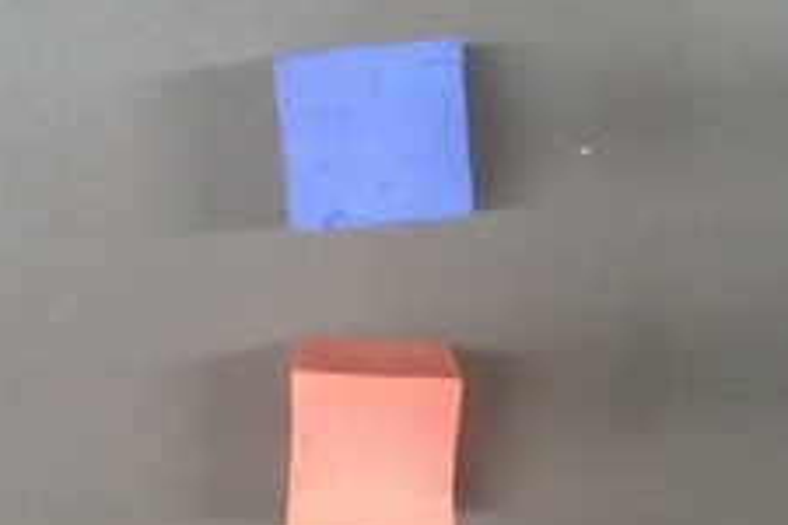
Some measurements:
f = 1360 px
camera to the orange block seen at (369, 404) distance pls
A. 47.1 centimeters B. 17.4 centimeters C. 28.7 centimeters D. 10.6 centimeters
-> A
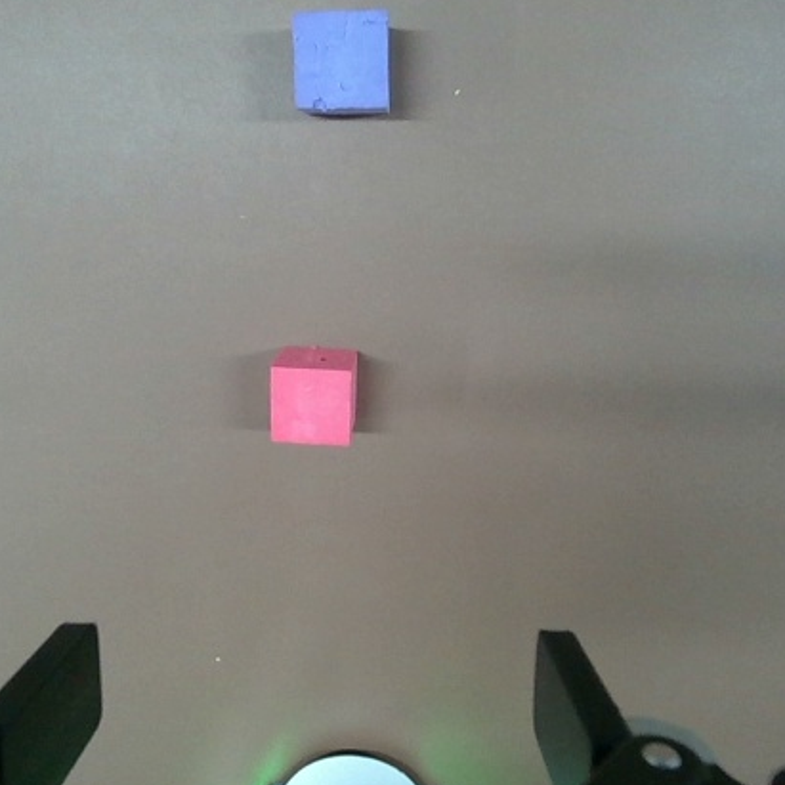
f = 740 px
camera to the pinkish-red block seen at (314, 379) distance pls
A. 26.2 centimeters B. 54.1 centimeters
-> B
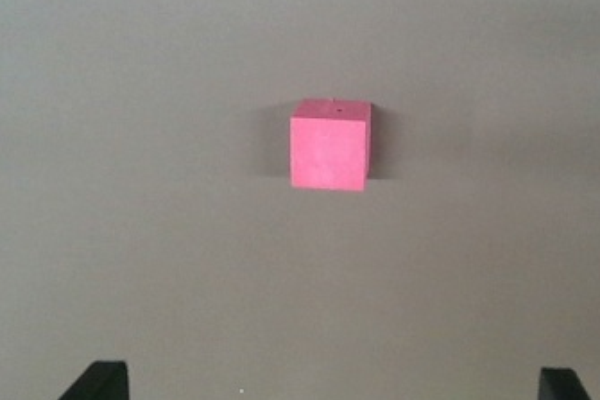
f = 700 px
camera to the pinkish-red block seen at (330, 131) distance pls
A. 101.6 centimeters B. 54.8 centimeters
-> B
